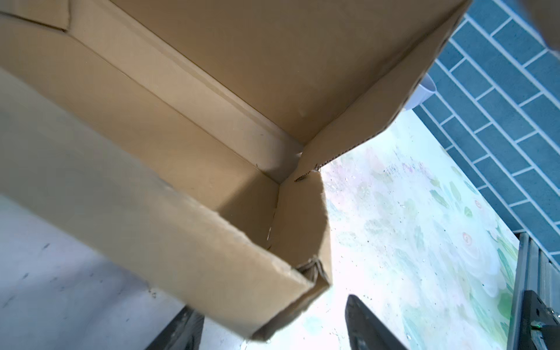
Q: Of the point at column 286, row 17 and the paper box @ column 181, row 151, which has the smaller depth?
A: Going with the point at column 286, row 17.
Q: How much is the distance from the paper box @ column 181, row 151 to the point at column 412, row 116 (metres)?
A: About 0.592 metres.
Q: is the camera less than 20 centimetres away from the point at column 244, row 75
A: yes
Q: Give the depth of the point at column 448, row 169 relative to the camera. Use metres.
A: It's 0.471 metres away.
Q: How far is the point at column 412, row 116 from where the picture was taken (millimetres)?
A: 521 millimetres or so.
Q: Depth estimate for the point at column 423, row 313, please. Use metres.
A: I'd estimate 0.242 metres.
